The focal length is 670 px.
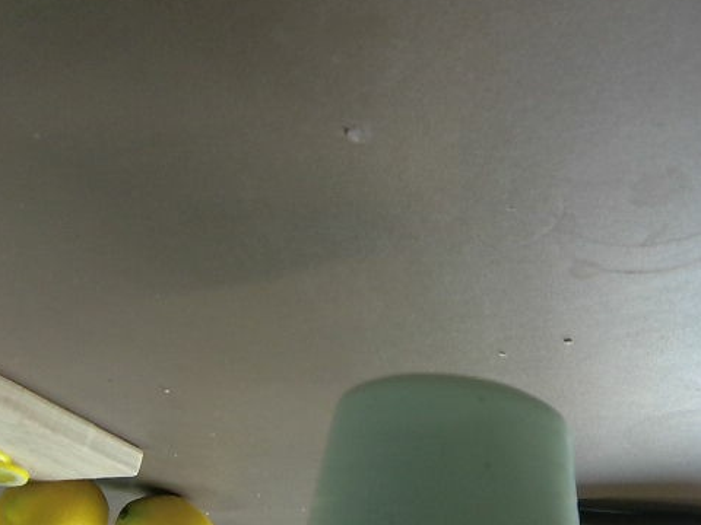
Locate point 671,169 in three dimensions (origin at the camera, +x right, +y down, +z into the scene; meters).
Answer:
(0.086, -0.025, 0.179)

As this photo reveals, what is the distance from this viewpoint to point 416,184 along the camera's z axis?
0.638 ft

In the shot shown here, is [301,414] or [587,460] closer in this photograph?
[301,414]

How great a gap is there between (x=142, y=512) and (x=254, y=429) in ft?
0.570

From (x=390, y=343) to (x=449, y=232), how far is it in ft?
0.269

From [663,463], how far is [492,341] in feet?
0.586

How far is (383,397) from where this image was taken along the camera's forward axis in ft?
0.596

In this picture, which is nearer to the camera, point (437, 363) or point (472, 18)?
point (472, 18)

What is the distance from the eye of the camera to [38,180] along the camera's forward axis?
8.19 inches

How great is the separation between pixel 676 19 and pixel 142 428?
0.353 metres

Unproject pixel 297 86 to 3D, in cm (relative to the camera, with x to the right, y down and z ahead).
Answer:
(-1.3, -4.4, 16.8)

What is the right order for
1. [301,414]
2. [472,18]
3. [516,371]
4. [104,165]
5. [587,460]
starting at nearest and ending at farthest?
[472,18] → [104,165] → [516,371] → [301,414] → [587,460]

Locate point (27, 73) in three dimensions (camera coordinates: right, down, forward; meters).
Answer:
(-0.081, -0.048, 0.172)

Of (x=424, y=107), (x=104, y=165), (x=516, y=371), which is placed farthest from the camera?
(x=516, y=371)

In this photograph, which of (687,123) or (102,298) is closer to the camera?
(687,123)

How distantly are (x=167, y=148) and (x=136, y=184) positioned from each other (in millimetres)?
22

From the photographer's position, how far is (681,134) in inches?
6.64

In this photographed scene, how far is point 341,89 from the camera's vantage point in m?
0.167

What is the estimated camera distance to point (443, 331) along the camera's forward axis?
268mm

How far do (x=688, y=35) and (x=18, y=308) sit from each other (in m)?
0.261

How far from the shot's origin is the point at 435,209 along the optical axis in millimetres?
203

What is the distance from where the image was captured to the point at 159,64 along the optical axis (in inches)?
6.51

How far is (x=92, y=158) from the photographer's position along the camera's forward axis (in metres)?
0.197
